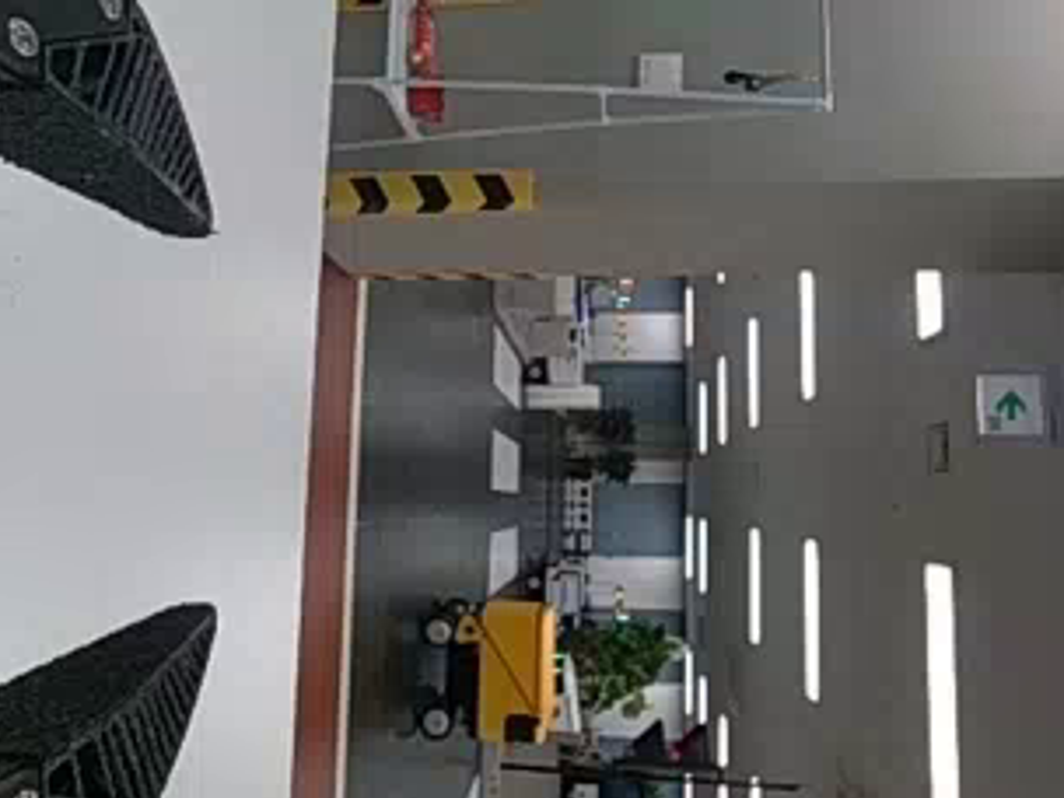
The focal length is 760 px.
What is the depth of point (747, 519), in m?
9.154
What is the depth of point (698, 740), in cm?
635.1
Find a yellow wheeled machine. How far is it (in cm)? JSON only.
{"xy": [498, 638], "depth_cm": 427.3}
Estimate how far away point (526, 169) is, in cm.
220.1
